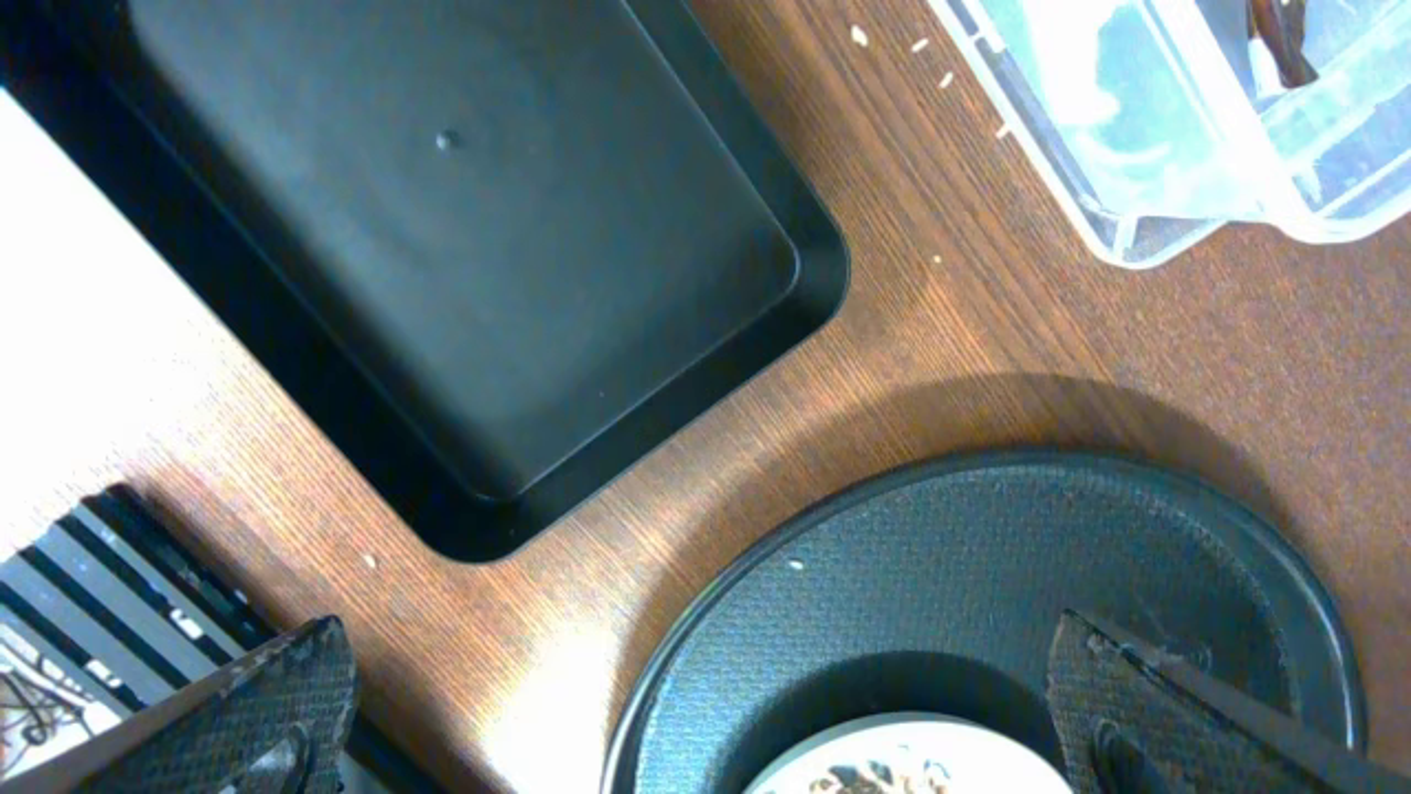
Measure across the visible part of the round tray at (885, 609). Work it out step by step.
Actual size ≈ 30.4 cm
Opposite edges: (670, 635), (1323, 591)
Apparent size = √((1323 - 670)² + (635 - 591)²) = 654 px
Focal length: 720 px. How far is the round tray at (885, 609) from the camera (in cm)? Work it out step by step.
Distance from the camera = focal length · actual size / apparent size = 720 · 30.4 / 654 = 33.5 cm
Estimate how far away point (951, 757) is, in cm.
33.2
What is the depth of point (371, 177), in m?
0.27
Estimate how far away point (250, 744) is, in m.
0.07
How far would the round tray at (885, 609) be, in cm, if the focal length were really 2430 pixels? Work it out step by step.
Distance from the camera = focal length · actual size / apparent size = 2430 · 30.4 / 654 = 113.0 cm
